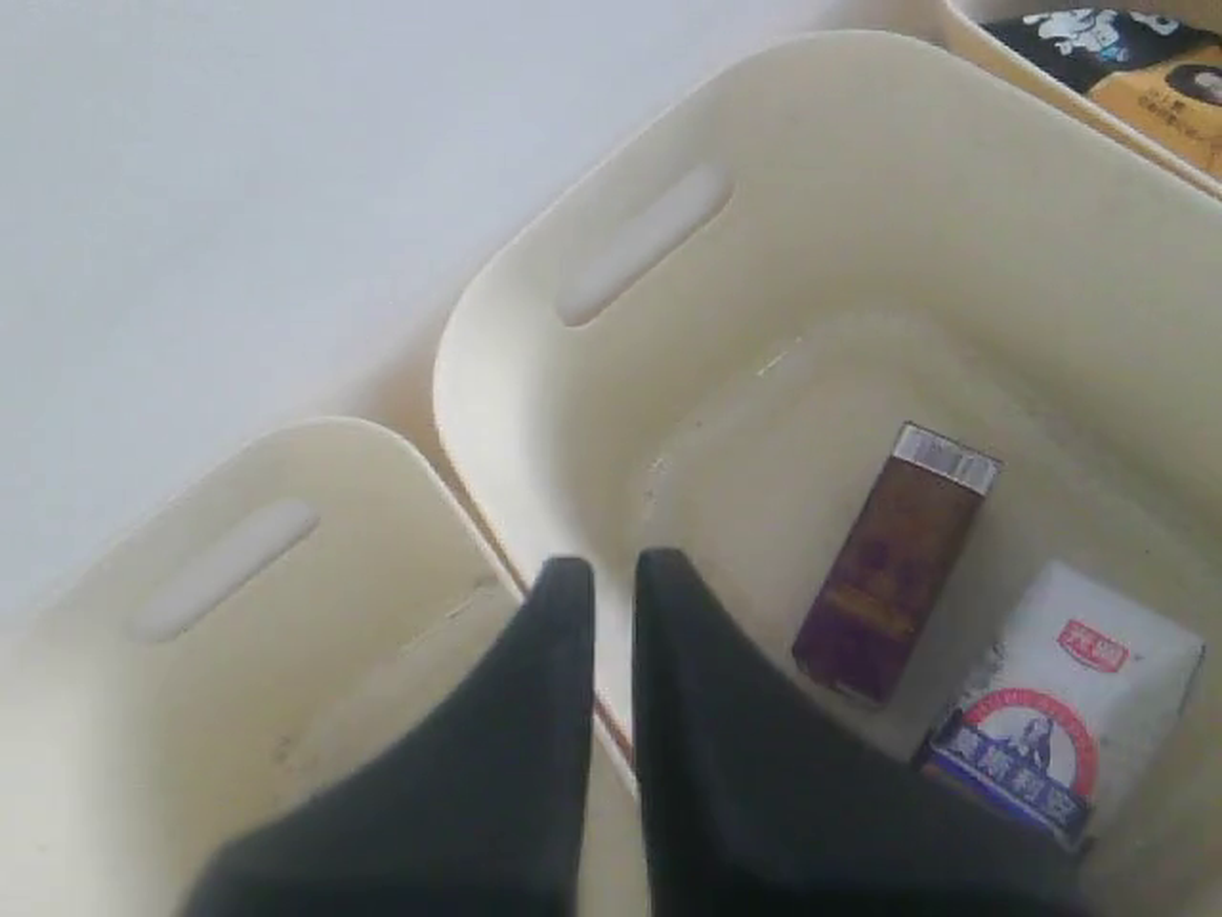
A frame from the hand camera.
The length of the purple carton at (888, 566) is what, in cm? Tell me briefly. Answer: About 9.0 cm, I think.
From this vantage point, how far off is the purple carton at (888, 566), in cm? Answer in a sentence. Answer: Its depth is about 30.0 cm.
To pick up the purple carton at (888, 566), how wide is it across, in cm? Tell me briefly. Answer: 3.2 cm, roughly.
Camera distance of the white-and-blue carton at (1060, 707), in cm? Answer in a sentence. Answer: I'd estimate 24.8 cm.
